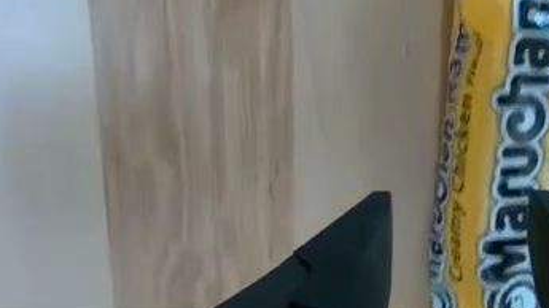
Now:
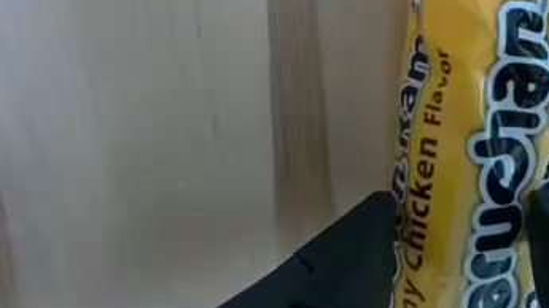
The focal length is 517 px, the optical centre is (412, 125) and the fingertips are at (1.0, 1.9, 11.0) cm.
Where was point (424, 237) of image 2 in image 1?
[464, 168]
